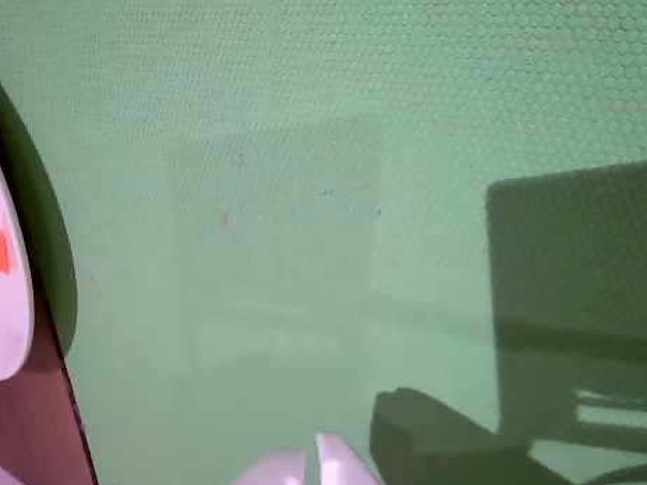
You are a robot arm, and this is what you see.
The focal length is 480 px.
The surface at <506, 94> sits 9.5 cm from the camera.
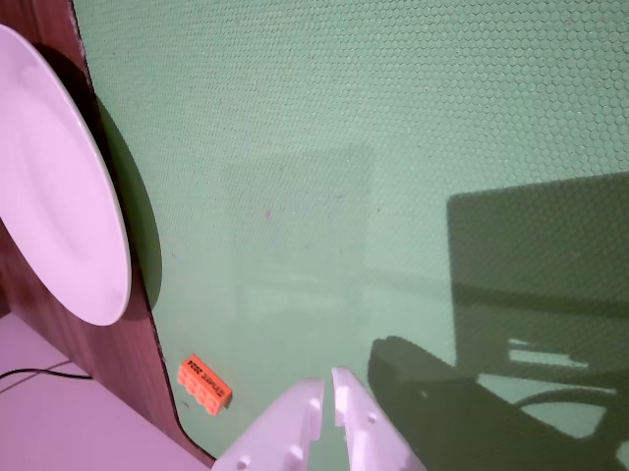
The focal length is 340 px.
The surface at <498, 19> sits 7.6 cm from the camera.
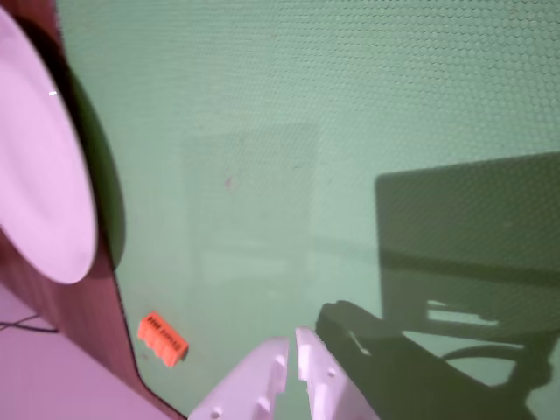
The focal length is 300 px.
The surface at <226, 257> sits 15.3 cm from the camera.
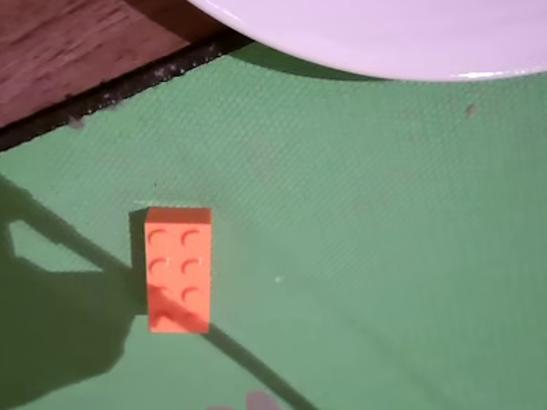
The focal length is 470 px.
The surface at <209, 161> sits 11.9 cm from the camera.
